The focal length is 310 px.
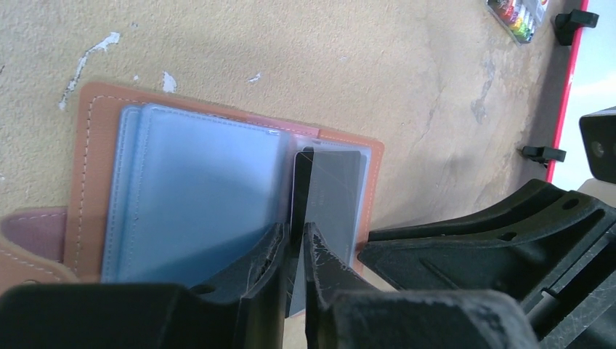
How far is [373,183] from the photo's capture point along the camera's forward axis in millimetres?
206

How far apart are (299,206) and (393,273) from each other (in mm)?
76

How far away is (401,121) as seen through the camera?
0.214 metres

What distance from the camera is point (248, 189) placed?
0.138 metres

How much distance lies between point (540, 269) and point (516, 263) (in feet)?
0.035

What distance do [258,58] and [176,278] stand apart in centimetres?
9.9

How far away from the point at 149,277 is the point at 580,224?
196mm

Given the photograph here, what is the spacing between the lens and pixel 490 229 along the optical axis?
0.625ft

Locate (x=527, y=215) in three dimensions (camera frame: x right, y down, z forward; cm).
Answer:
(12.8, 2.3, 18.5)

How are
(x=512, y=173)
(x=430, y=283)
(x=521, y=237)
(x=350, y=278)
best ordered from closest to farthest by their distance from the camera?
(x=350, y=278)
(x=521, y=237)
(x=430, y=283)
(x=512, y=173)

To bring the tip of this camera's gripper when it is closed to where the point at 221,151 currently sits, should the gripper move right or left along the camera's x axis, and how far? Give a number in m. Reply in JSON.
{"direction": "left", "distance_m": 0.029}

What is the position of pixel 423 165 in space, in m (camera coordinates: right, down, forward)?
(0.087, -0.010, 0.245)

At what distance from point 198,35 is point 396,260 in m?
0.153

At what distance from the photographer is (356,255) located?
20.0 cm

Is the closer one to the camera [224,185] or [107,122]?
[107,122]

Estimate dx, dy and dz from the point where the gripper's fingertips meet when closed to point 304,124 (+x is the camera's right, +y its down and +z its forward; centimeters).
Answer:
(0.3, -5.2, 1.2)

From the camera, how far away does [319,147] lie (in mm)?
163

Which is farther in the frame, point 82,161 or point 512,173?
point 512,173

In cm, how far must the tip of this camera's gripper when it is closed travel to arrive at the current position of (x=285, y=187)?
2.1

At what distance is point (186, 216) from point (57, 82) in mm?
60

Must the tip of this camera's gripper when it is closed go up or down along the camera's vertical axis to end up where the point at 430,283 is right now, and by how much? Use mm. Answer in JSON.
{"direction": "down", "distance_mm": 36}

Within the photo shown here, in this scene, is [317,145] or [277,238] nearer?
[277,238]

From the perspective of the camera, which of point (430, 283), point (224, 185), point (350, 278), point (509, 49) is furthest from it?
point (509, 49)

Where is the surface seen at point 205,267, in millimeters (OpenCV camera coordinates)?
(-45, 38, 132)

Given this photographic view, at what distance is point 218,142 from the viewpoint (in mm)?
125

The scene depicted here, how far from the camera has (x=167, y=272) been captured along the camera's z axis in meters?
0.123

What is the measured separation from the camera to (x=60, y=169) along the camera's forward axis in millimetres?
100
